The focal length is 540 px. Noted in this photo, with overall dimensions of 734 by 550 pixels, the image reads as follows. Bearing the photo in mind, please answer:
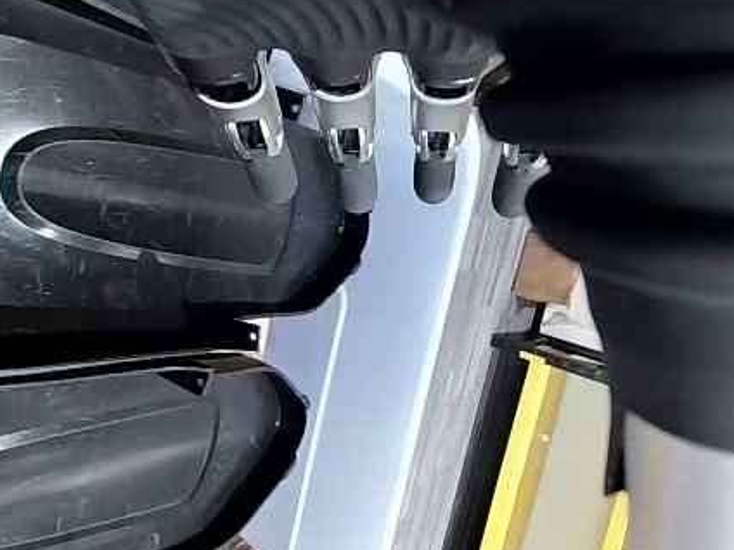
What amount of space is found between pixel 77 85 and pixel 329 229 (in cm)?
18.2

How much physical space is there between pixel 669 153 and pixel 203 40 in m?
0.077

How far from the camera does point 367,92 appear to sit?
144 millimetres

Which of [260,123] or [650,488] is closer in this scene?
[650,488]

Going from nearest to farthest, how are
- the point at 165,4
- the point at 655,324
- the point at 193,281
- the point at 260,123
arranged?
the point at 655,324 < the point at 165,4 < the point at 260,123 < the point at 193,281

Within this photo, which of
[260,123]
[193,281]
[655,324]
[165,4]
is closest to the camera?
[655,324]

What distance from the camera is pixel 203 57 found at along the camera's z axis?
0.105 meters

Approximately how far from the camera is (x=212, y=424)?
36.6 cm

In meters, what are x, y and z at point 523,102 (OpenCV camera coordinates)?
(0.018, -0.019, 0.062)

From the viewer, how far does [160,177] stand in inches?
11.88

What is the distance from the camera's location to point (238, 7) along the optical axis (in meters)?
0.087

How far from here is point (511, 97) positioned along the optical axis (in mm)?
65

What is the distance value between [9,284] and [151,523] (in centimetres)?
17.8

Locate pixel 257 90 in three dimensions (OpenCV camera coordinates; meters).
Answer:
(-0.026, -0.043, 0.132)

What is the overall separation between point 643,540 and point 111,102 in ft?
0.942

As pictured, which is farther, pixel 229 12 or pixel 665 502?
pixel 229 12

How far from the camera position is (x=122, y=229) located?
0.290m

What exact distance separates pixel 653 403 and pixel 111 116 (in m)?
0.282

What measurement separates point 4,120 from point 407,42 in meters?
0.218

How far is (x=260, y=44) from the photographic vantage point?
9.7 cm

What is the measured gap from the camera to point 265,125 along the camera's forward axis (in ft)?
0.480

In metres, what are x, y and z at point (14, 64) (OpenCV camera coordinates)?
(-0.146, -0.087, 0.238)
